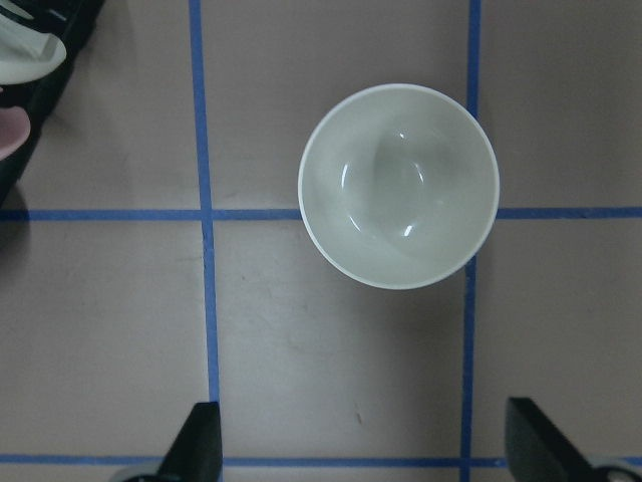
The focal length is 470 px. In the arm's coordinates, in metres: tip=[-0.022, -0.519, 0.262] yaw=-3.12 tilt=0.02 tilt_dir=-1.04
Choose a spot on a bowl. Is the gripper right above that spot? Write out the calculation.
Bowl: at (399, 175)
Spot straight below the gripper: (342, 276)
Gap right in the image: about 0.052 m
Gap up in the image: about 0.091 m
Image right, in the arm's axes = (cos(yaw), sin(yaw)) = (cos(-3.12), sin(-3.12)) = (-1.000, -0.022)
Image up, in the arm's axes = (-sin(yaw), cos(yaw)) = (0.022, -1.000)
Move = gap right * image right + gap up * image up = 0.052 * (-1.000, -0.022) + 0.091 * (0.022, -1.000) = (-0.050, -0.092) m
Goal = tip + move = (-0.022, -0.519) + (-0.050, -0.092) = (-0.072, -0.611) m
Length of the move = sqrt((-0.050)^2 + (-0.092)^2) = 0.105 m
Lined up (within 0.02 m)? 0.105 >= 0.02, so no
